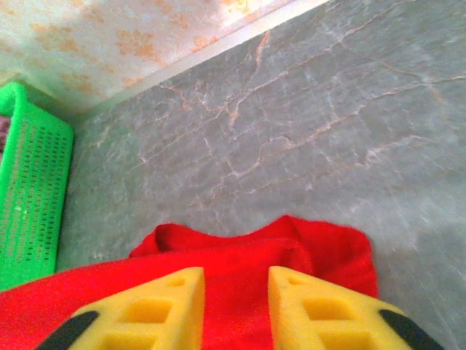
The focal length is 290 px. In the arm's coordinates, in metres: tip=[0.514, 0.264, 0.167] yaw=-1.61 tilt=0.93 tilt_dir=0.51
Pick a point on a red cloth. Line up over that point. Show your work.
Red cloth: pixel (330, 251)
Spot straight below the gripper: (344, 269)
Error right in the picture: about -0.008 m
Error up in the picture: about 0.012 m
Picture right, in the arm's axes = (cos(yaw), sin(yaw)) = (cos(-1.61), sin(-1.61)) = (-0.039, -0.999)
Picture up, in the arm's axes = (-sin(yaw), cos(yaw)) = (0.999, -0.039)
Move = error right * picture right + error up * picture up = -0.008 * (-0.039, -0.999) + 0.012 * (0.999, -0.039) = (0.012, 0.008) m
Goal = tip + move = (0.514, 0.264) + (0.012, 0.008) = (0.526, 0.272) m
Length of the move = sqrt(0.012^2 + 0.008^2) = 0.014 m
Lined up before the move (within 0.02 m)? 0.014 < 0.02, so yes
